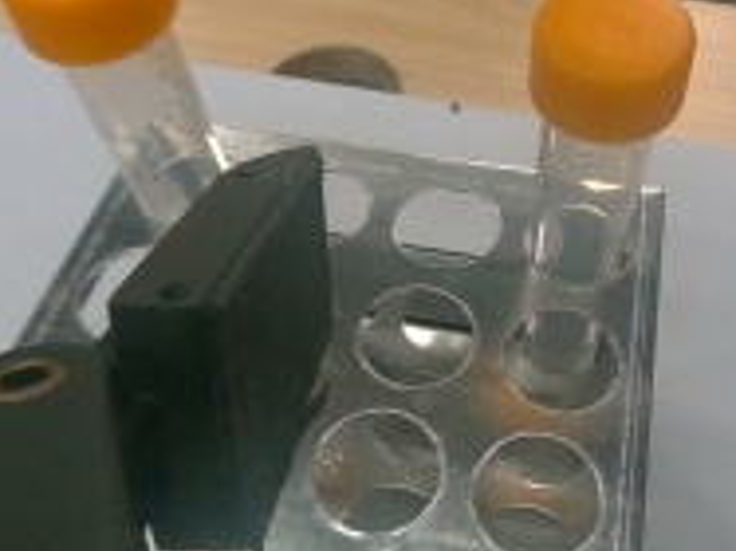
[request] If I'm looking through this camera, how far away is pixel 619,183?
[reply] Approx. 117 mm
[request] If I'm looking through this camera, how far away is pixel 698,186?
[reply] Approx. 247 mm
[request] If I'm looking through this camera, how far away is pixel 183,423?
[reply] Approx. 77 mm
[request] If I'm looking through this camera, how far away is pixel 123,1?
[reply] Approx. 114 mm
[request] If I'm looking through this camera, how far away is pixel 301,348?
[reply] Approx. 94 mm
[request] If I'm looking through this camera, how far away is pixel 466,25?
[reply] Approx. 326 mm
